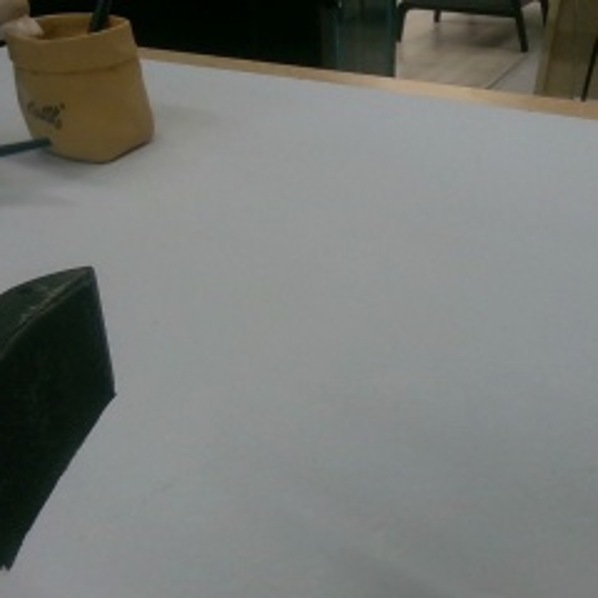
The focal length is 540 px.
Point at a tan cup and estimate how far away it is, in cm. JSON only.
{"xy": [80, 83], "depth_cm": 32.5}
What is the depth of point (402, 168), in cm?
33.4
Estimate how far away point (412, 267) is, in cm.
25.1
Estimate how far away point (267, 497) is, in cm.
16.1
